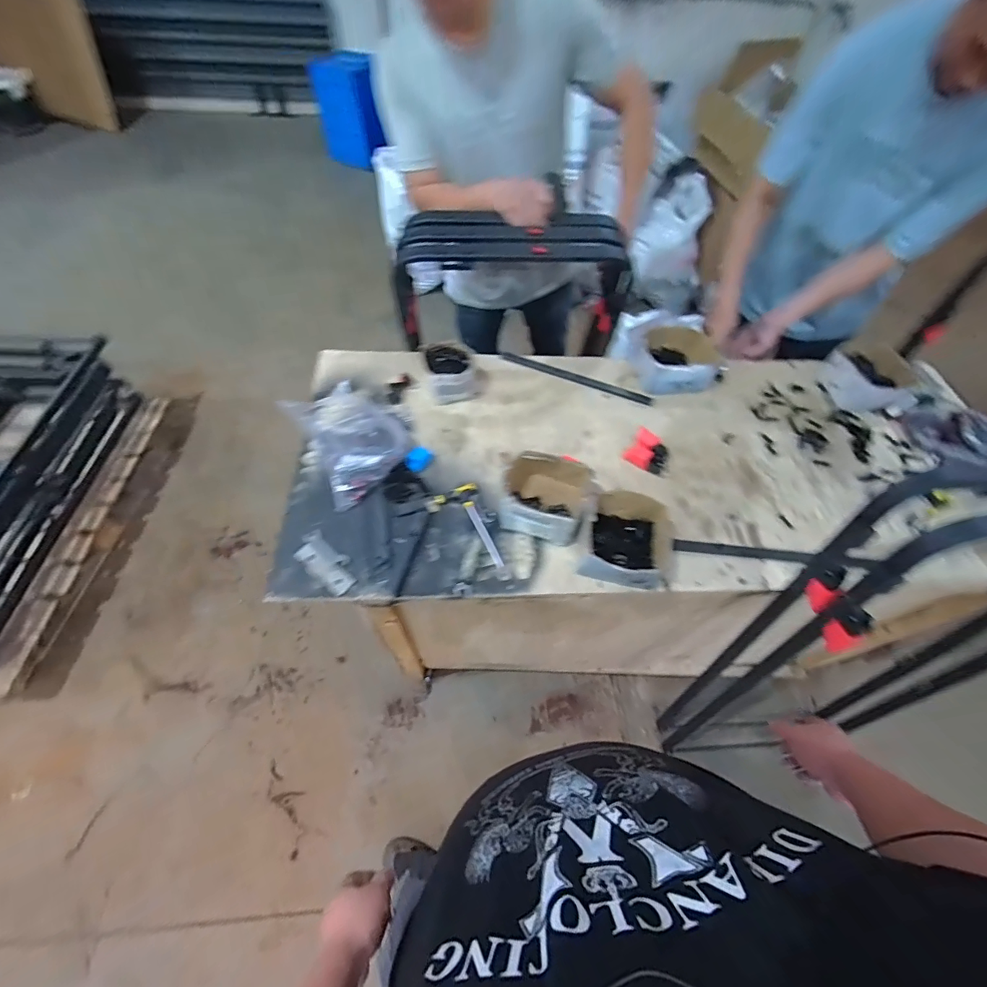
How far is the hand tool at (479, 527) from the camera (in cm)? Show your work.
Edges: (464, 483), (502, 581)
True size parallel to the image plane ~ 19.3 cm
Apparent size = sqrt((502 - 464)**2 + (581 - 483)**2) = 105 px
Focal length ~ 460 px
Distance = focal length * true size / apparent size = 460 * 19.3 / 105 = 84.6 cm
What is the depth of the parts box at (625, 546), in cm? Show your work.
Edges: (630, 491), (630, 588)
True size parallel to the image plane ~ 17.5 cm
Apparent size = 588 - 491 = 97 px
Distance = focal length * true size / apparent size = 460 * 17.5 / 97 = 83.0 cm
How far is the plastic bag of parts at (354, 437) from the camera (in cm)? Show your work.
Edges: (284, 401), (345, 510)
True size parallel to the image plane ~ 24.6 cm
Apparent size = sqrt((345 - 284)**2 + (510 - 401)**2) = 125 px
Distance = focal length * true size / apparent size = 460 * 24.6 / 125 = 90.5 cm
